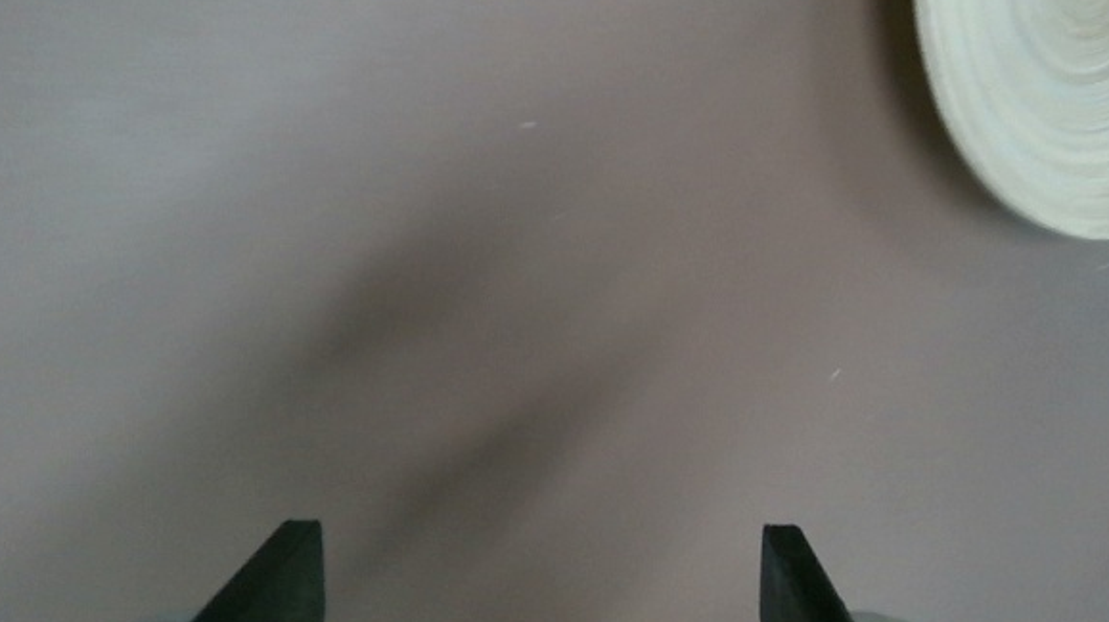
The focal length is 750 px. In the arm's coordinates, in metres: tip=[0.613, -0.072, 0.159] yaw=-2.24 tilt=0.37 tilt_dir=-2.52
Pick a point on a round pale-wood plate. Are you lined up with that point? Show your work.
Round pale-wood plate: pixel (1069, 115)
Going straight down, the gripper lands at: (434, 342)
Gap right in the image ≈ 0.347 m
Gap up in the image ≈ 0.087 m
Image right, in the arm's axes = (cos(yaw), sin(yaw)) = (cos(-2.24), sin(-2.24)) = (-0.620, -0.784)
Image up, in the arm's axes = (-sin(yaw), cos(yaw)) = (0.784, -0.620)
Move = gap right · image right + gap up · image up = 0.347 · (-0.620, -0.784) + 0.087 · (0.784, -0.620) = (-0.147, -0.326) m
New position = tip + move = (0.613, -0.072) + (-0.147, -0.326) = (0.466, -0.398) m
Length of the move = √((-0.147)² + (-0.326)²) = 0.358 m
Lined up (within 0.02 m)? 0.358 ≥ 0.02, so no
